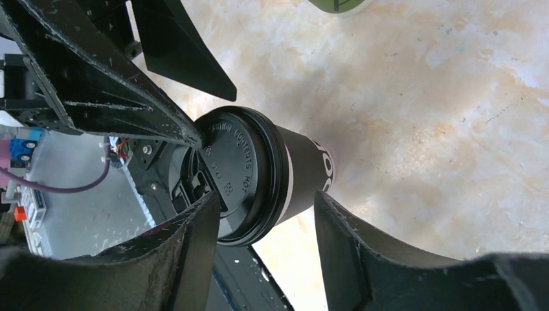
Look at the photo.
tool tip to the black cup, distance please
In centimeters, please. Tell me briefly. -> Roughly 1.9 centimeters.
